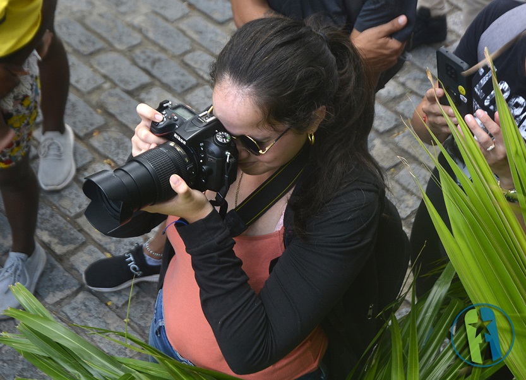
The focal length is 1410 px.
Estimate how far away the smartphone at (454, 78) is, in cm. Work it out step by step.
Edges: (440, 47), (463, 117)
True span parallel to the image plane ≈ 18.0 cm
Span in the image = √((463 − 440)² + (117 − 47)²) = 74 px
Distance from the camera = focal length × true span / span in the image = 1410 × 18.0 / 74 = 343.0 cm
